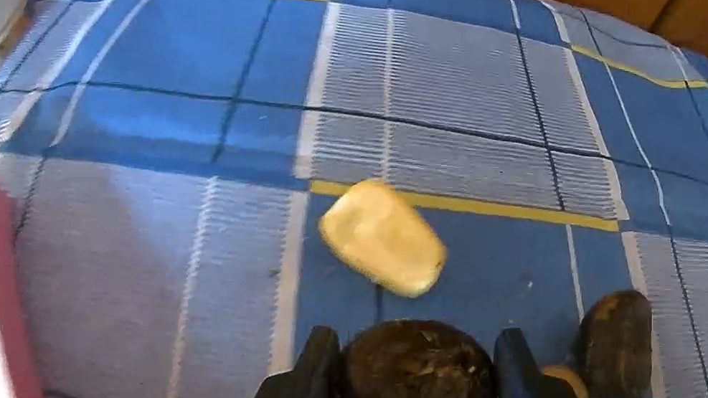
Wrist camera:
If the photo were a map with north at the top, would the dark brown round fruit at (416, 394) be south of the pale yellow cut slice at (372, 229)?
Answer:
yes
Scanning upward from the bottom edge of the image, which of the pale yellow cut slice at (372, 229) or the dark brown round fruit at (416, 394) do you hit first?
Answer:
the dark brown round fruit
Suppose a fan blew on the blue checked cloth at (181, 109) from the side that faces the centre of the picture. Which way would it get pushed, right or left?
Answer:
left
